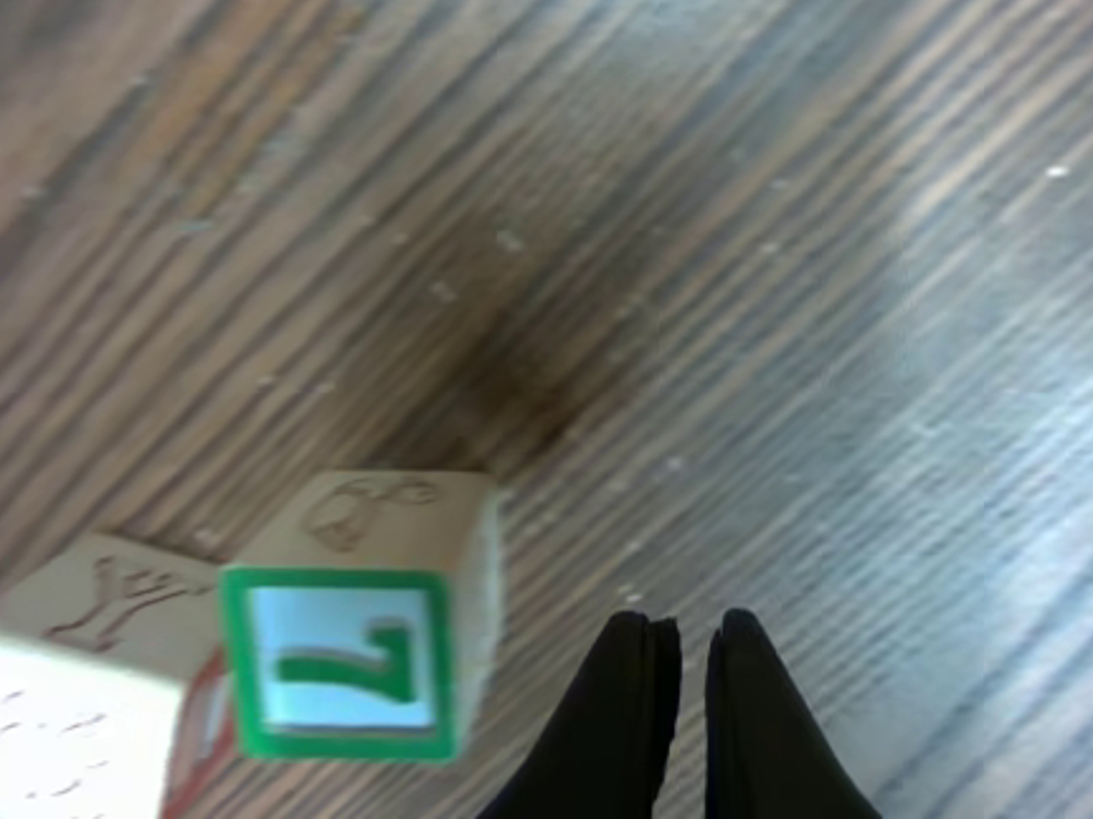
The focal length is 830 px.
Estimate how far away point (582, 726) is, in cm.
6.7
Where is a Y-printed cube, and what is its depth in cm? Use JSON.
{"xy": [82, 716], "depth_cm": 10.9}
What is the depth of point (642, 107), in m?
0.117
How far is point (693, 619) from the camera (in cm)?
13.9
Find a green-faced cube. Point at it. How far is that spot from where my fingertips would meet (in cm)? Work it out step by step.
Where the fingertips would meet: at (654, 656), depth ≈ 9.5 cm
Green-faced cube: at (363, 581), depth ≈ 10.4 cm
Ahead = object depth - fingertip depth = 10.4 - 9.5 = 0.9 cm
Right of the fingertips ≈ -3.7 cm
Down from the fingertips ≈ -0.6 cm
Distance = sqrt(ahead^2 + right^2 + down^2) = sqrt(0.9^2 + (-3.7)^2 + (-0.6)^2) = 3.9 cm
